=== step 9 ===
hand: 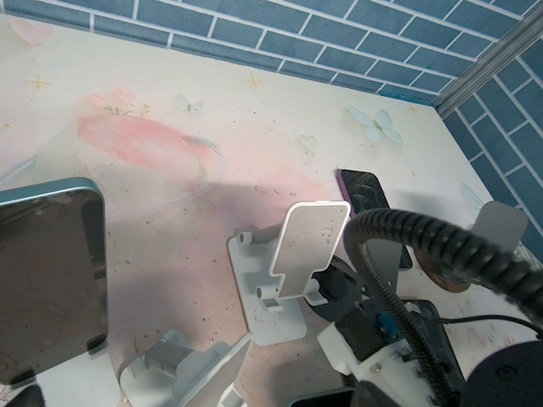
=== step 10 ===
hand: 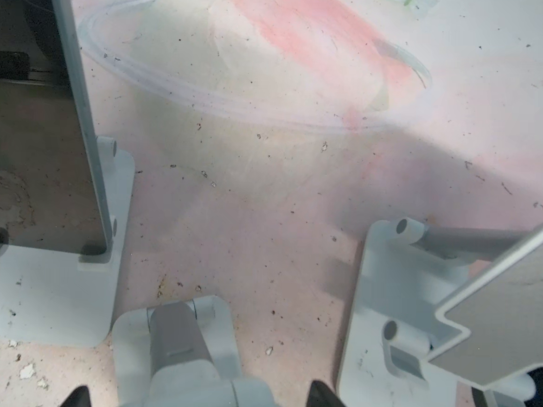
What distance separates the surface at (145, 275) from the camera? 17.3 cm
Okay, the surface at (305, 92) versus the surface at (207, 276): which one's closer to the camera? the surface at (207, 276)
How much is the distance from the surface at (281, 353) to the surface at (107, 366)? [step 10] 9.9 cm
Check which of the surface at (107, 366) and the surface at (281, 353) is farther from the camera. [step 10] the surface at (281, 353)
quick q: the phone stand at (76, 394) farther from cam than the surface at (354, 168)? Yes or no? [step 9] no
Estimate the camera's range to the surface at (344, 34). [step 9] 61.9 cm
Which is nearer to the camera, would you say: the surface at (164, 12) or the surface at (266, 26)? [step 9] the surface at (164, 12)
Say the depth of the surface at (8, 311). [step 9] 13.0 cm
